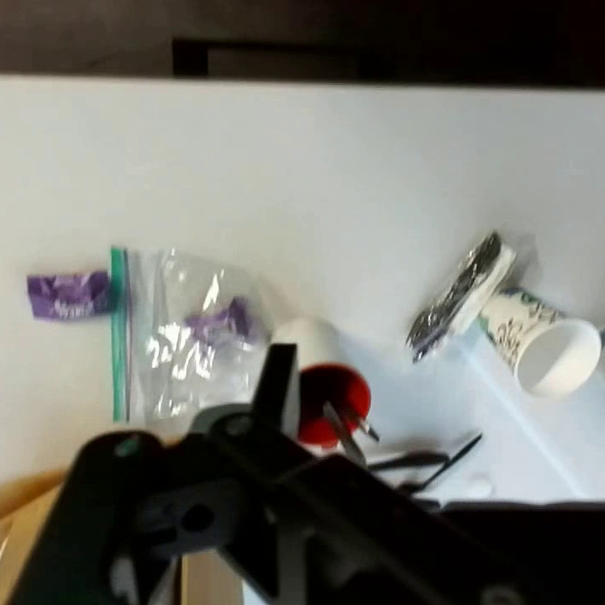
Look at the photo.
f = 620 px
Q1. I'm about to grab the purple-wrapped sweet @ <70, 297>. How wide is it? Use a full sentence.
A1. Side to side, the width of the purple-wrapped sweet @ <70, 297> is about 4.2cm.

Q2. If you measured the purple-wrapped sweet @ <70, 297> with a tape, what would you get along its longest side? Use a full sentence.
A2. The real-world length of the purple-wrapped sweet @ <70, 297> comes to approximately 6.8cm.

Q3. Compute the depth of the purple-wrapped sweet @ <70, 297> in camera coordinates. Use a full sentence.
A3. The camera's distance to the purple-wrapped sweet @ <70, 297> comes out to 54.6cm.

